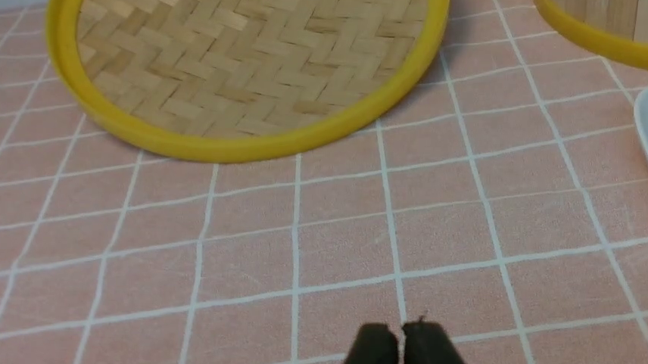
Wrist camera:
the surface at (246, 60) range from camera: 44 cm
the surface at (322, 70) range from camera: 43 cm
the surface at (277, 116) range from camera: 41 cm
